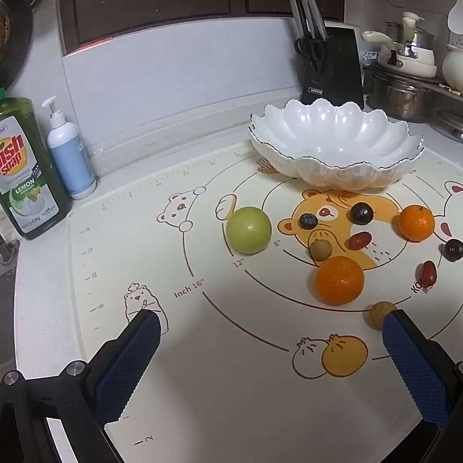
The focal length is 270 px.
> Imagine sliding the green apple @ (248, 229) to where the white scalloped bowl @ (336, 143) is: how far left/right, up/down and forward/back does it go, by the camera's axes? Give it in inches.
right: 5.7 in, up: 6.6 in and forward: 8.4 in
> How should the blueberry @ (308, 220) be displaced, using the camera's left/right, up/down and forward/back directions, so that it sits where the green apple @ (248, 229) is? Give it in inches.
left: 2.6 in, down: 0.4 in and back: 1.8 in
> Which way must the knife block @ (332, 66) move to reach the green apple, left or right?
left
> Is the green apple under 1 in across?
no
